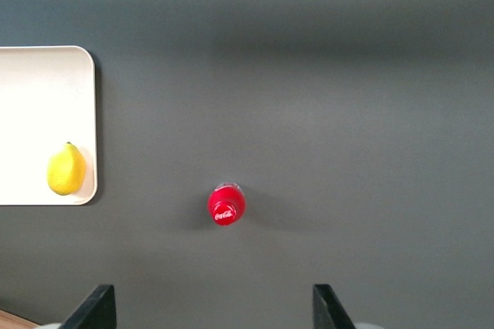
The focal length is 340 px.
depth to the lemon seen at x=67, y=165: 53 cm
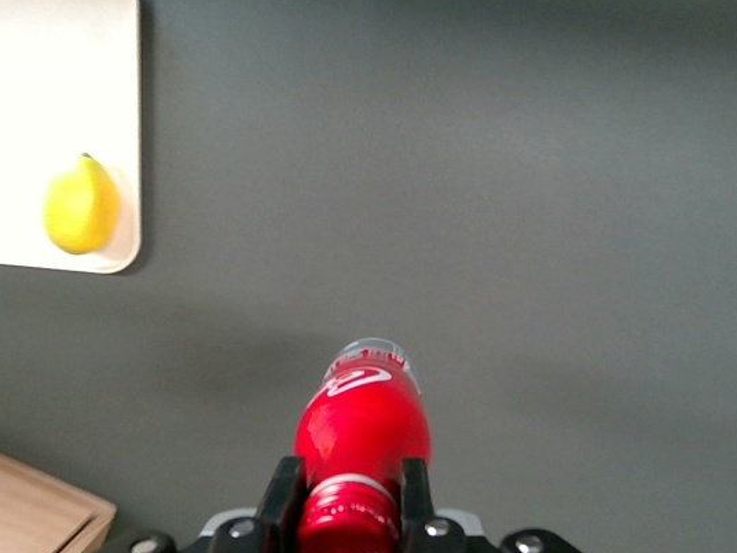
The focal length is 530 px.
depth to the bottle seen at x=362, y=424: 16 cm
